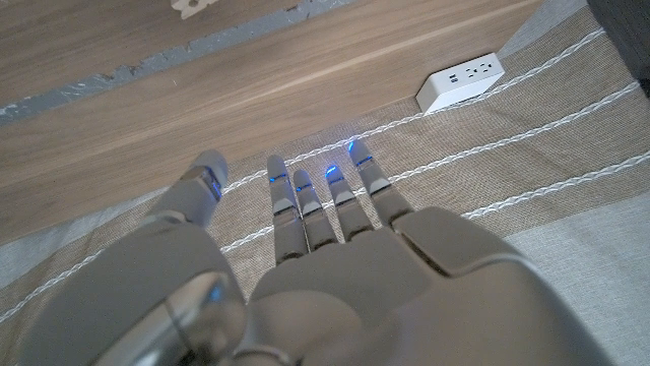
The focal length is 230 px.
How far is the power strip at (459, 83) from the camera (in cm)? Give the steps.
Actual size: about 7.2 cm
Endpoints: (453, 66), (465, 98)
Apparent size = sqrt((465 - 453)^2 + (98 - 66)^2) = 34 px
Depth = focal length * actual size / apparent size = 230 * 7.2 / 34 = 48.7 cm
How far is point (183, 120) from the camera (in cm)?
32.1
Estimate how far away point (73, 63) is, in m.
0.206
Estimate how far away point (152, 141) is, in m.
0.336
